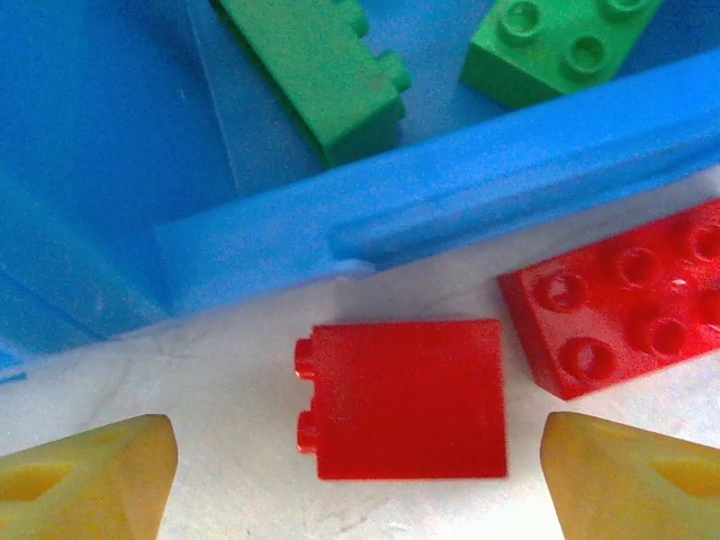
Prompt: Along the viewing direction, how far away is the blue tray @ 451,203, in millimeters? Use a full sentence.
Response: In camera coordinates, the blue tray @ 451,203 has a depth of 67 millimeters.

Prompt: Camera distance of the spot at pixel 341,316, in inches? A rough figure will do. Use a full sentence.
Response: The spot at pixel 341,316 lies at roughly 5 inches from the camera.

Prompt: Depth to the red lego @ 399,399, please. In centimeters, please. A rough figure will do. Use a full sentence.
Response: The z-distance from the camera to the red lego @ 399,399 is 9 centimeters.

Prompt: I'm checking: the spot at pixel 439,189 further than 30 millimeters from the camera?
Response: yes

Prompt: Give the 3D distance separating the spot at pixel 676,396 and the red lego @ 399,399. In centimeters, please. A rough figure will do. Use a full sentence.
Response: From the spot at pixel 676,396 to the red lego @ 399,399 it is 8 centimeters.

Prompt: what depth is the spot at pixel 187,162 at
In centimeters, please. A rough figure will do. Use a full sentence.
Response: The spot at pixel 187,162 has a depth from the camera of 9 centimeters.

